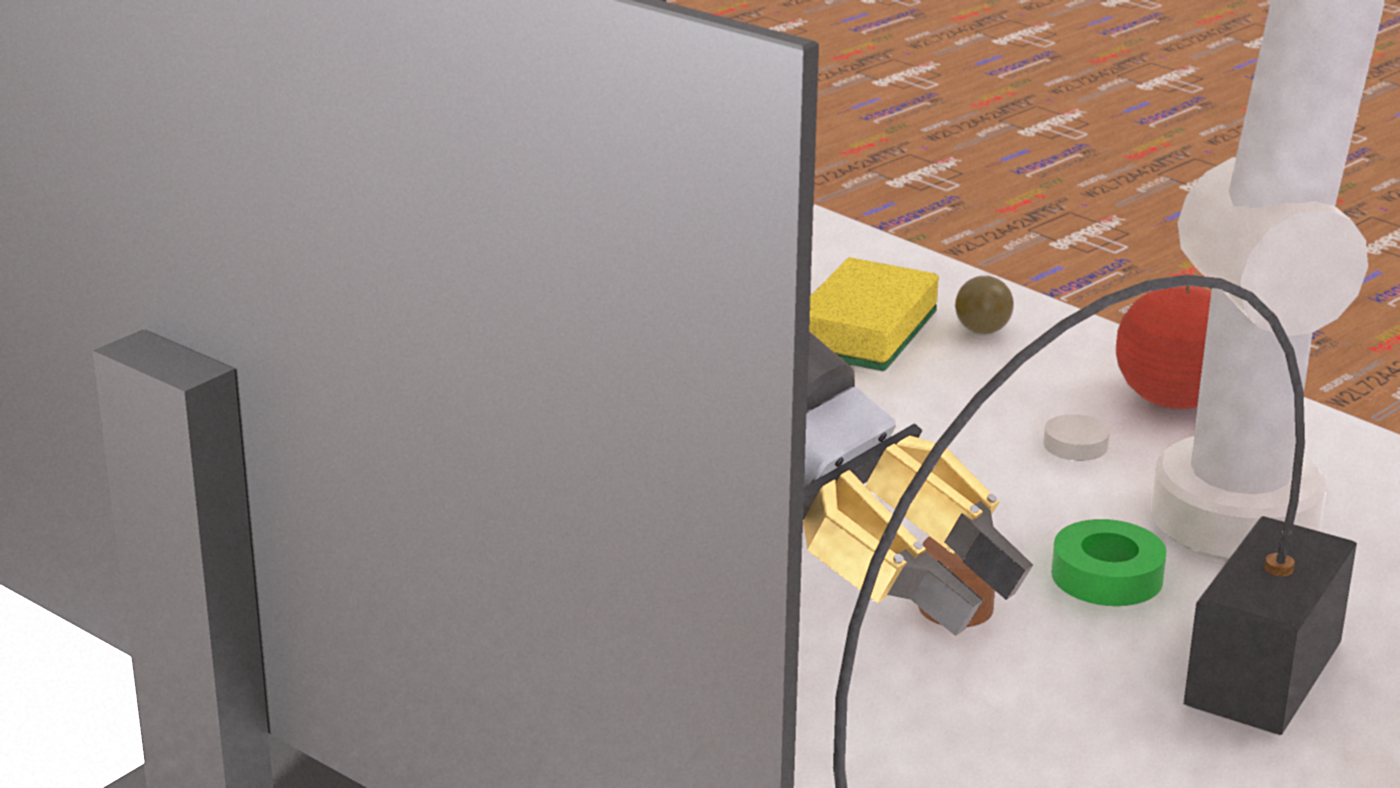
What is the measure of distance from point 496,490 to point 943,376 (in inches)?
28.71

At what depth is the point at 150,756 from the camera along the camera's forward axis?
1.010 m

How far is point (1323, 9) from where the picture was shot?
1.197m

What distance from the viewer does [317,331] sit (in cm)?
87.1

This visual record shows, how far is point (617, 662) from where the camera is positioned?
2.720ft

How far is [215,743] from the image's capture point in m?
0.971

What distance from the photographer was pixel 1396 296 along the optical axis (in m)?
3.114

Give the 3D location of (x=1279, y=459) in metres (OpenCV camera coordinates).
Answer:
(0.326, 0.037, 1.317)

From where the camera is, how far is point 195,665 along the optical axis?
3.147 feet

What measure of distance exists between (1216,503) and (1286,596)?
0.487ft

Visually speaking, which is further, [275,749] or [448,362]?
[275,749]

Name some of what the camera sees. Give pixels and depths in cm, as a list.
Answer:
- ball (984, 304): 155.9 cm
- cap (1076, 437): 143.0 cm

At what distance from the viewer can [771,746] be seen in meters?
0.793

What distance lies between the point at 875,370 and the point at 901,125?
2.176m

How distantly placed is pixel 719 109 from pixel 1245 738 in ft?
1.966

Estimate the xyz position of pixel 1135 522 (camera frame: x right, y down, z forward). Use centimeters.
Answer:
(25.4, 7.5, 136.3)

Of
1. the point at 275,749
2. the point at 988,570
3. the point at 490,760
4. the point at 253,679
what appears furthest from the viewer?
the point at 275,749

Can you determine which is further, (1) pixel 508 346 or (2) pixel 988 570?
(2) pixel 988 570
